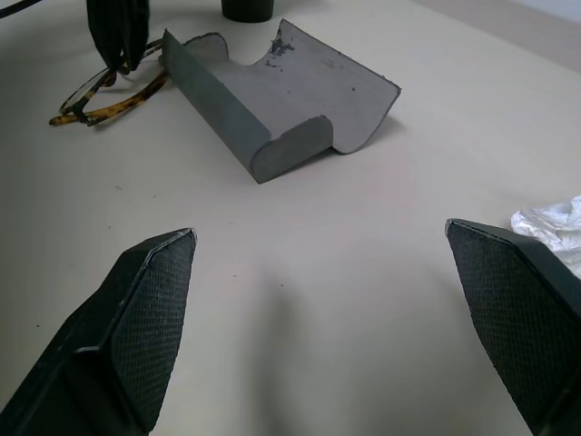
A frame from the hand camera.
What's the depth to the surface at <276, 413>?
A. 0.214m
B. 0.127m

B

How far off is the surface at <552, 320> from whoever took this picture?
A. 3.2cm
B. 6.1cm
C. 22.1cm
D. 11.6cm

B

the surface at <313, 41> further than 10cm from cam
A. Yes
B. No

A

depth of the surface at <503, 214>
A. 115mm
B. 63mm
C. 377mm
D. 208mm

D

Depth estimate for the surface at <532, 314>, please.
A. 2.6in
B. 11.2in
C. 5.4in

A

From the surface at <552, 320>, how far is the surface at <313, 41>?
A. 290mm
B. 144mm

A

